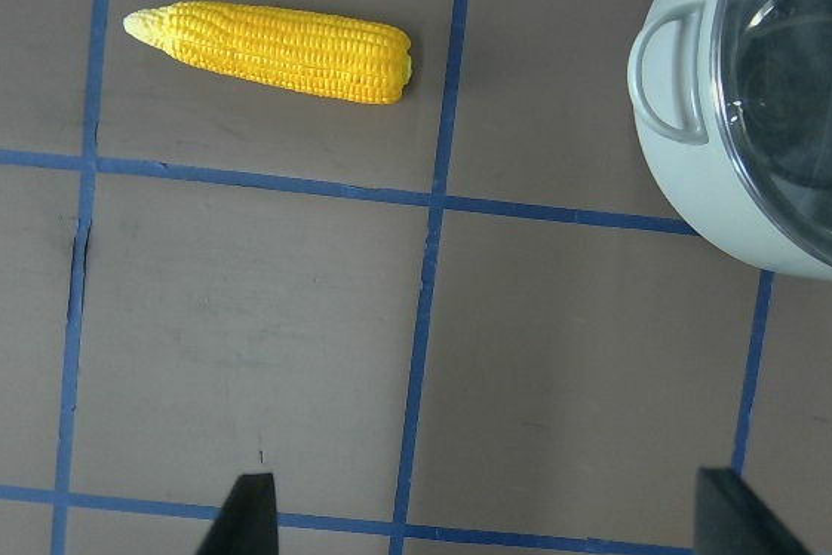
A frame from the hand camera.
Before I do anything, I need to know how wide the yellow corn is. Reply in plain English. To fit around the yellow corn, the fingers should spread 4.6 centimeters.
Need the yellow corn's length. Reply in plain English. Measured end to end, the yellow corn is approximately 18.5 centimeters.
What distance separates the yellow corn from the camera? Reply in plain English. The camera is separated from the yellow corn by 42.3 centimeters.
